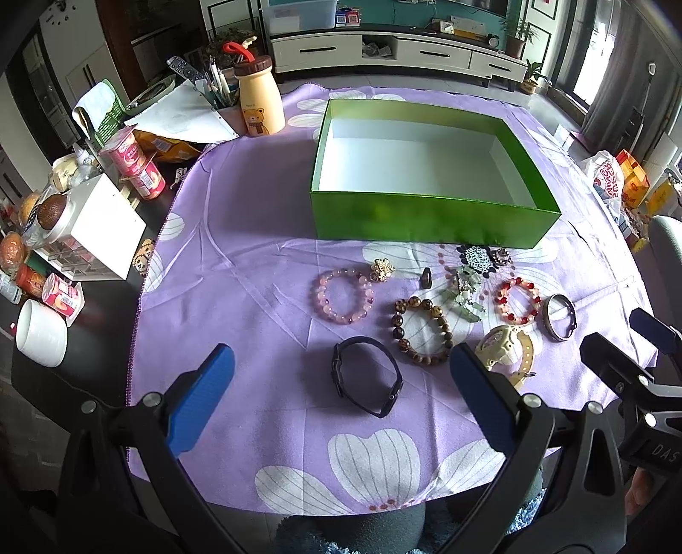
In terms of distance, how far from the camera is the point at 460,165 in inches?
13.68

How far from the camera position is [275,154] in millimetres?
370

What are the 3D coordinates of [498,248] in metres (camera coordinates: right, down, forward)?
(0.192, -0.027, 0.277)

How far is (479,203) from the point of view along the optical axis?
21.6 centimetres

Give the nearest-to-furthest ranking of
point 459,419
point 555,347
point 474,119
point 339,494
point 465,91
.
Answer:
point 339,494
point 459,419
point 555,347
point 474,119
point 465,91

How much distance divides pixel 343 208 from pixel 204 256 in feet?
0.579

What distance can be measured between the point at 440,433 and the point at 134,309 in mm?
370

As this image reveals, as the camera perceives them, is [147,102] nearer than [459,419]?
No

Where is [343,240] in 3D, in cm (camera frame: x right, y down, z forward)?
(0.3, -3.2, 28.6)

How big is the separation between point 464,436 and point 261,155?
1.466 feet

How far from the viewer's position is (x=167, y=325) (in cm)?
24.2

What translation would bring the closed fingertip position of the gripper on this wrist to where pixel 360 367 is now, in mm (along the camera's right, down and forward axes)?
(18, 52, 92)

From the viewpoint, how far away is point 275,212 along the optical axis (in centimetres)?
31.0

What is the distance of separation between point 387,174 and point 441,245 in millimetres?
126

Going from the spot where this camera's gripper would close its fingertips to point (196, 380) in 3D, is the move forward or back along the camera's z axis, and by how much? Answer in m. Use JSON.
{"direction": "back", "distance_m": 0.053}

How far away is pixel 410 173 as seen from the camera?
337 mm

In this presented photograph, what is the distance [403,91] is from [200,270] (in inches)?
21.83

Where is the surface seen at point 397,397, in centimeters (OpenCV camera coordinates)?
(4.8, 11.0, 20.2)

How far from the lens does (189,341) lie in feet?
0.770

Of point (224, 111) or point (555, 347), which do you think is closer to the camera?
point (555, 347)

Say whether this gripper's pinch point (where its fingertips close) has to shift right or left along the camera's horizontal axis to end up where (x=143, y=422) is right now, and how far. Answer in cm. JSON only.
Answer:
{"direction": "left", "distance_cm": 5.8}

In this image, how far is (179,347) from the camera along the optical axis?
0.230 meters

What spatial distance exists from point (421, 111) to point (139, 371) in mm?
506

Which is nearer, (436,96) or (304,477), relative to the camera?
(304,477)

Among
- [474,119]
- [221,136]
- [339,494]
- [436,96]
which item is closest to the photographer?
[339,494]

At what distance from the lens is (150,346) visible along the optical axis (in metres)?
0.230

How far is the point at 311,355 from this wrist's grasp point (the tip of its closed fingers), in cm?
11.0
